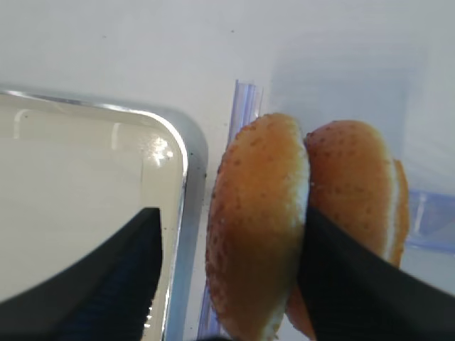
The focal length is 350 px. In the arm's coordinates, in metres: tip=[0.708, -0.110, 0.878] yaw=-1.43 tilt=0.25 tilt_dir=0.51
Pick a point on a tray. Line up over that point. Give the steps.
Tray: pixel (89, 163)
Spot straight below the gripper: (228, 230)
Gap right in the picture ≈ -0.095 m
Gap up in the picture ≈ 0.008 m
Picture right, in the arm's axes = (cos(yaw), sin(yaw)) = (cos(-1.43), sin(-1.43)) = (0.140, -0.990)
Picture up, in the arm's axes = (-sin(yaw), cos(yaw)) = (0.990, 0.140)
Move = gap right * picture right + gap up * picture up = -0.095 * (0.140, -0.990) + 0.008 * (0.990, 0.140) = (-0.005, 0.095) m
Goal = tip + move = (0.708, -0.110) + (-0.005, 0.095) = (0.703, -0.015) m
Distance to move = sqrt((-0.005)^2 + 0.095^2) = 0.095 m
Already lined up (within 0.02 m)? 0.095 >= 0.02, so no
